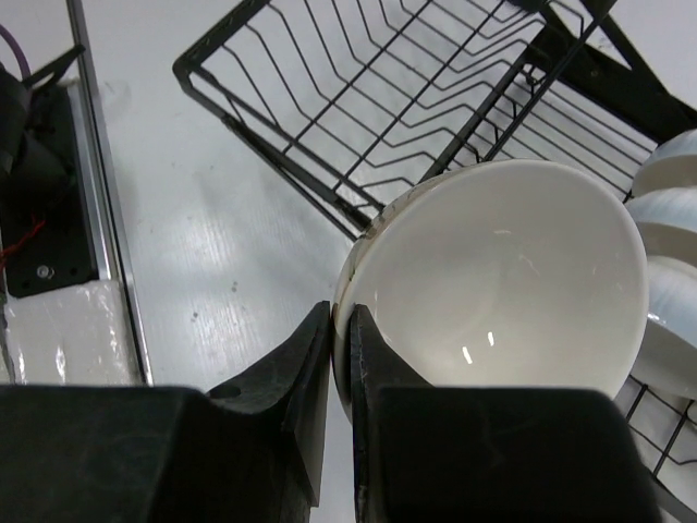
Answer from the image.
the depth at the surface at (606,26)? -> Roughly 34 cm
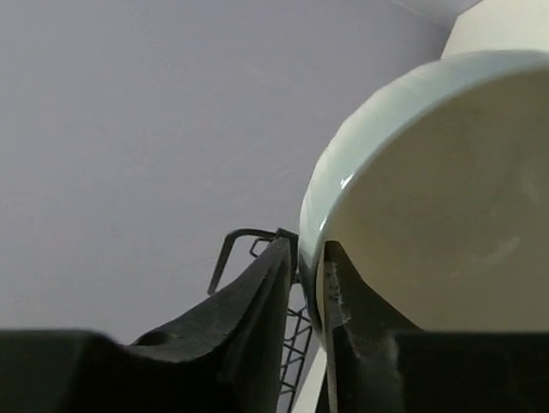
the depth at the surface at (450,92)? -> Roughly 12 cm
